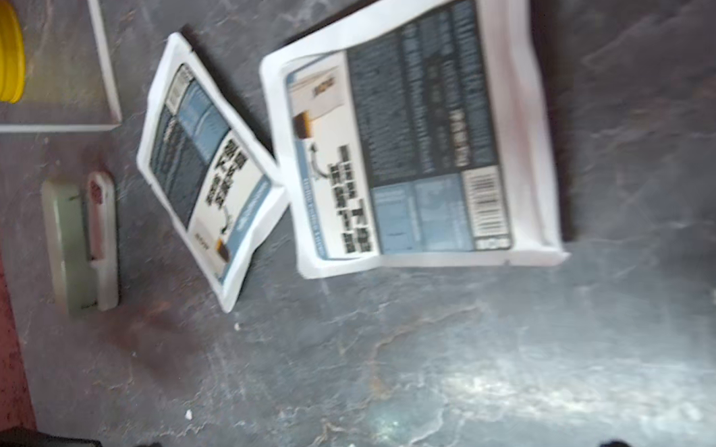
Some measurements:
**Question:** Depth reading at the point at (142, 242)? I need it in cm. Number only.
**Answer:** 34.0

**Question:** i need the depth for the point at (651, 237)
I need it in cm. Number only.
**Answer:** 13.2

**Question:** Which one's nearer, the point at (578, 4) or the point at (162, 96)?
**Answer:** point at (578, 4)

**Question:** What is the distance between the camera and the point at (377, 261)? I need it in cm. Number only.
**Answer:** 18.5

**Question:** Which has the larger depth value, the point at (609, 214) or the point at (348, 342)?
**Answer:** point at (348, 342)

